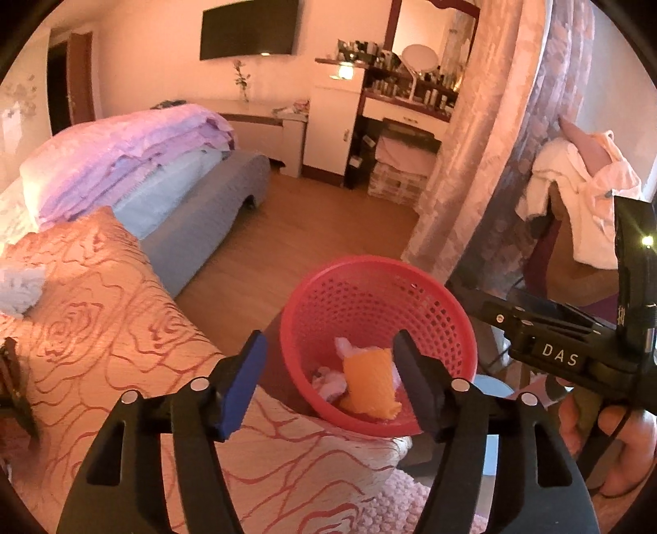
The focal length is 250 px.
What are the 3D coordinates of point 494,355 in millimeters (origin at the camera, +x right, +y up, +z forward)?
(673, -332, 831)

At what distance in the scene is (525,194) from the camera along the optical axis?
0.57m

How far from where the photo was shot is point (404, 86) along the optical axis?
1.16 meters

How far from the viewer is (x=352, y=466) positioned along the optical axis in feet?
0.38

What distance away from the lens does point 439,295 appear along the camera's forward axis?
0.28 metres

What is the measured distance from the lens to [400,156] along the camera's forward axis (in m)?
1.34

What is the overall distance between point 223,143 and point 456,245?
1.01m

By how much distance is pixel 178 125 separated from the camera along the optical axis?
0.67 metres

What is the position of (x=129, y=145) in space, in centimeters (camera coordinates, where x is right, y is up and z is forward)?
(-61.5, 39.7, 52.3)

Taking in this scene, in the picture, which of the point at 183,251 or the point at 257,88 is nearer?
the point at 183,251

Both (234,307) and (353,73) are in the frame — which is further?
(353,73)

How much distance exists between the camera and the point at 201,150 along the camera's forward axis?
0.82 metres

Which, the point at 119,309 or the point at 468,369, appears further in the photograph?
the point at 468,369

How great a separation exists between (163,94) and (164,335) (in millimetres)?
2976

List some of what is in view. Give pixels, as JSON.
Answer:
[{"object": "rose-patterned bedcover", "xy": [103, 312]}]

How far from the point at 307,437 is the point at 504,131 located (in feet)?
2.25

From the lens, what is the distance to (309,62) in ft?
4.27

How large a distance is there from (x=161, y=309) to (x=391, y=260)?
9.92 inches
